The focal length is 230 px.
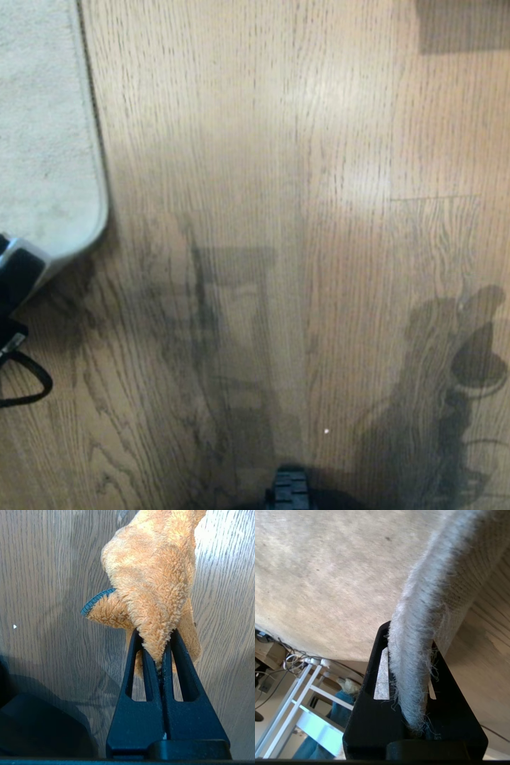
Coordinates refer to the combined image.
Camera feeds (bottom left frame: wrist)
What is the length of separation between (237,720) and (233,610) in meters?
0.275

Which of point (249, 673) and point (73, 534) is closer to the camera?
point (73, 534)

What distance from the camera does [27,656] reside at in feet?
1.623

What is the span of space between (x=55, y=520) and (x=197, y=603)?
0.276 meters

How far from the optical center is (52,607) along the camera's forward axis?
44.0cm

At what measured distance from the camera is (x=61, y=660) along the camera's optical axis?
49.0 cm

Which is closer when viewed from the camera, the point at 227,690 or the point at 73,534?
the point at 73,534

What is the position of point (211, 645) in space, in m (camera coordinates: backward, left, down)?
(-0.443, -0.166, 0.017)

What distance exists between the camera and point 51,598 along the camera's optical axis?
43.3 centimetres

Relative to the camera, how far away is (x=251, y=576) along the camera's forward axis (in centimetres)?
37.8

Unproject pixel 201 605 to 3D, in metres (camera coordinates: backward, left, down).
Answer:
(-0.409, -0.134, -0.057)

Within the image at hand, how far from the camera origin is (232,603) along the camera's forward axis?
0.402 meters

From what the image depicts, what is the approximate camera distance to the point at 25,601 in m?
0.442

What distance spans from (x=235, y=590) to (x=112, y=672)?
0.289m

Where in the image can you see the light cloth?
[153,573]

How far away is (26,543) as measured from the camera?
0.394 metres

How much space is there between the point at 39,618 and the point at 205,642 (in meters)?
0.329
